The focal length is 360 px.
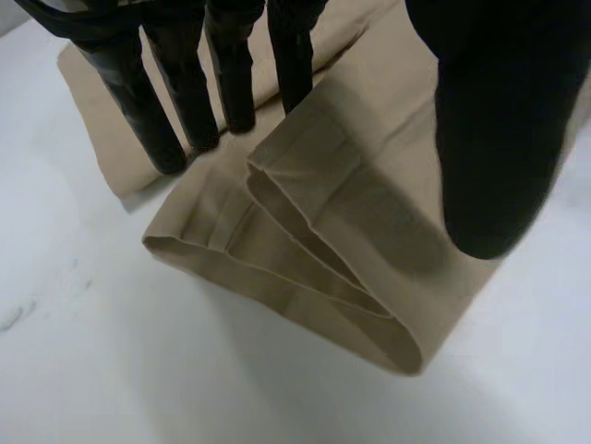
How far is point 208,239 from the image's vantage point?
19.5 centimetres

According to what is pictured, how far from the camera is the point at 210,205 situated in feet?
0.663

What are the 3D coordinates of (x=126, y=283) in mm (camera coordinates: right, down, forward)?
(-98, 34, 209)

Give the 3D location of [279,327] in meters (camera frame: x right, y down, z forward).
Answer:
(-0.008, 0.050, 0.177)

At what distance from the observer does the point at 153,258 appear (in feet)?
0.698

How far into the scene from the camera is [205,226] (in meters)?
0.198

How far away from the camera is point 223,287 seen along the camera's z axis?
19.3 centimetres

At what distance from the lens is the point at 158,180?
9.68 inches

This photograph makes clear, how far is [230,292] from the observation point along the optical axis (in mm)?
191

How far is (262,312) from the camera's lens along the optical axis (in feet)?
0.600

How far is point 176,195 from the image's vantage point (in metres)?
0.204
